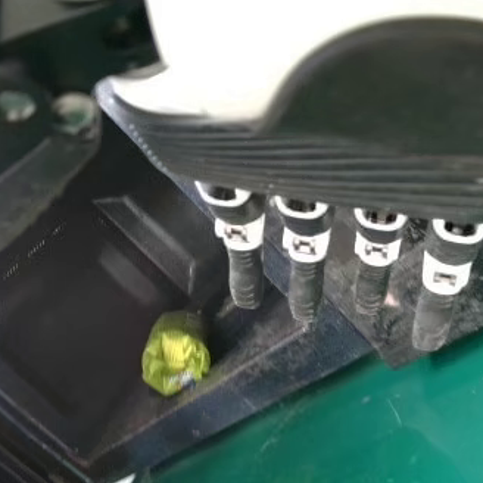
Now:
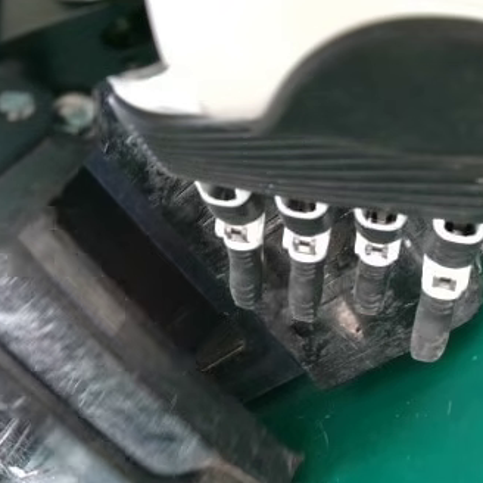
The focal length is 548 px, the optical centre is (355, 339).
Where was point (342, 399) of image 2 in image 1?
[412, 377]
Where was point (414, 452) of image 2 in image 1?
out of view
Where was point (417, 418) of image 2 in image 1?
out of view
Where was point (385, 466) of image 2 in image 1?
[465, 442]
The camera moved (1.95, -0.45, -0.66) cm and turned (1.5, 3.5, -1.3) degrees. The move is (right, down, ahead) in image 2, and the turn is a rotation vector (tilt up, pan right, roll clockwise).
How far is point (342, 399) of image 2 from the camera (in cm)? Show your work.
Same point in image 1: (412, 377)
Lens distortion: small
With the camera's turn undone = (412, 377) rotated by (-1.5, -3.5, 1.3) degrees = (377, 392)
Disparity in x = 377 - 342 = 35 px
Pixels from centre = 377 - 355 = 22 px
Depth = (focal length * move right - pixels from centre * move ahead) / disparity = (548 * 1.95 - 22 * (-0.66)) / 35 = (1068.6 - (-14.52)) / 35 = 1083.12 / 35 = 30.9 cm
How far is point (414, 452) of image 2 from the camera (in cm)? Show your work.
Same point in image 1: out of view, so can't triangulate
Estimated depth: about 23.7 cm
